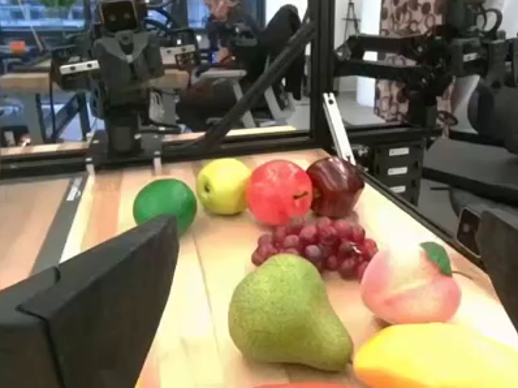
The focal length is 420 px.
To look directly at the lime, should a person facing the camera head-on turn left or right?
[A] right
[B] left
A

Does moving the lime leftward, as the camera sees it, eat into the gap between it and the red fruit at (277, 192)?
[A] no
[B] yes
A

